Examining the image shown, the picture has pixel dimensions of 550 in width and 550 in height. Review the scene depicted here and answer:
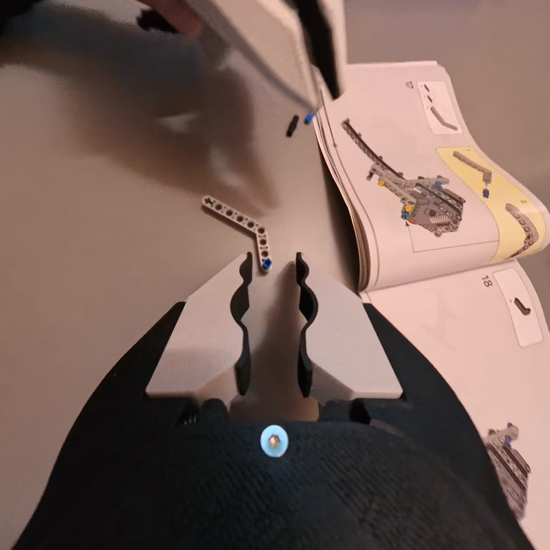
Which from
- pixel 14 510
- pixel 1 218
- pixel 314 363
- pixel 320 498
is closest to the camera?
pixel 320 498

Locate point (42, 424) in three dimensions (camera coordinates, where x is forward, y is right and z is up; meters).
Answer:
(0.129, -0.127, -0.082)

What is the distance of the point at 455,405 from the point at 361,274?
0.099 metres

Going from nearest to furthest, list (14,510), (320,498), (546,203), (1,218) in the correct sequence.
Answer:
(320,498)
(14,510)
(1,218)
(546,203)

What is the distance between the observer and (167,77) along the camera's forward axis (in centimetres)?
18.0

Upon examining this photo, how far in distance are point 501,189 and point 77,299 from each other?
11.31 inches

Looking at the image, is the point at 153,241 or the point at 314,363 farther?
the point at 153,241

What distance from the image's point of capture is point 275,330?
0.153 meters

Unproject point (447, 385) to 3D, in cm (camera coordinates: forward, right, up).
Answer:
(6.4, 4.7, -3.0)

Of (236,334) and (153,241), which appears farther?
(153,241)

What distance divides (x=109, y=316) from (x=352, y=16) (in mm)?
313

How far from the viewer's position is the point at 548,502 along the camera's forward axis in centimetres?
14.8

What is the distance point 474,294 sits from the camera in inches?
6.65

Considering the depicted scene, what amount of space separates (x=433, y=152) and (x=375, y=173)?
60 millimetres

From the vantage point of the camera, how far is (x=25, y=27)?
17.4cm

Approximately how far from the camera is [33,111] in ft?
0.534

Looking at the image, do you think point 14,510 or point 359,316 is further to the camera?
point 14,510

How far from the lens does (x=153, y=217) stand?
0.159m

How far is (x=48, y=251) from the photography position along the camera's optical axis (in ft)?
0.482

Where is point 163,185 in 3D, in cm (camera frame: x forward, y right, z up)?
(16.4, -7.7, 6.2)

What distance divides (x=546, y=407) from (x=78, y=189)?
0.345 m

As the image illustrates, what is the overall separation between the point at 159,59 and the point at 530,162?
314mm

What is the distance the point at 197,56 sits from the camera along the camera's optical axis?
18.7cm
